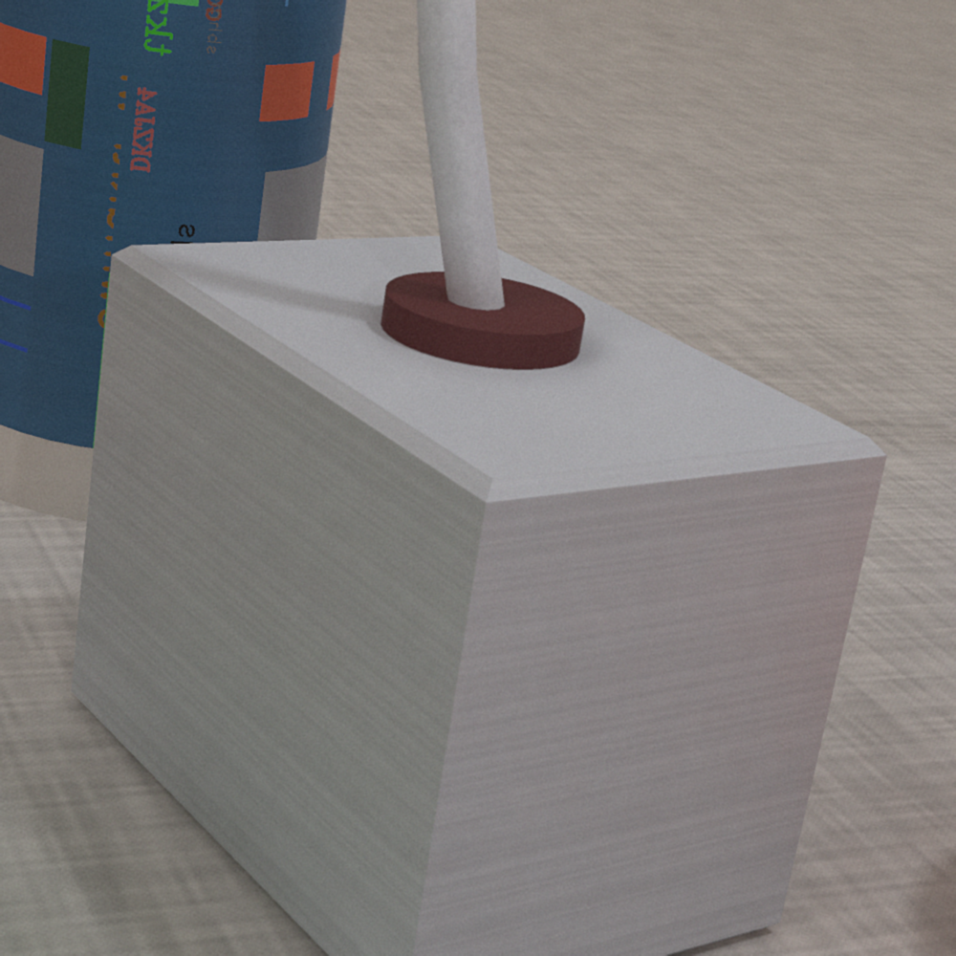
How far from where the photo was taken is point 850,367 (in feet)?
1.954

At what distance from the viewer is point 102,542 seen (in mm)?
336

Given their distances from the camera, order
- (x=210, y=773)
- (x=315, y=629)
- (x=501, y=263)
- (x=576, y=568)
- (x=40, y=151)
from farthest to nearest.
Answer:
(x=40, y=151) > (x=501, y=263) > (x=210, y=773) > (x=315, y=629) > (x=576, y=568)

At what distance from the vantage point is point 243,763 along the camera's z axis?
306mm

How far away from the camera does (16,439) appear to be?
417 mm

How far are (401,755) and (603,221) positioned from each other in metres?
0.457

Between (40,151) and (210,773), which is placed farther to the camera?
(40,151)

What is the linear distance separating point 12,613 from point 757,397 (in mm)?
146

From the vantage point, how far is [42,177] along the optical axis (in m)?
0.399

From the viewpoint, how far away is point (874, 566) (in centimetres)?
45.9

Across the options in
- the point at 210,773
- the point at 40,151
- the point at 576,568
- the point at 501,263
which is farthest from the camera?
the point at 40,151

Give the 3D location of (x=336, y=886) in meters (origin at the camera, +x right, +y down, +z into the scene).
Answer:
(-0.019, 0.054, 0.288)

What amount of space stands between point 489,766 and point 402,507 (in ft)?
0.110

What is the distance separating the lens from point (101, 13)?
38.6cm

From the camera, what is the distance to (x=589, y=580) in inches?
10.53

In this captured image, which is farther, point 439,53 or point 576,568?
point 439,53

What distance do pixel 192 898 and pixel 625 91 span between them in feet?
2.235

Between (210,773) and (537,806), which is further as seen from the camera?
(210,773)

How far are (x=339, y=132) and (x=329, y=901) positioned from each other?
51.9cm

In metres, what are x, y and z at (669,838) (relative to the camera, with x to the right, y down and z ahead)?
(0.026, 0.048, 0.295)

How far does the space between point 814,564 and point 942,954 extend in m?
0.068

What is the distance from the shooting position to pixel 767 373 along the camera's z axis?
57.9 centimetres

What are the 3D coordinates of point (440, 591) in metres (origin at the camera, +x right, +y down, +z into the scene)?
(-0.005, 0.014, 0.262)
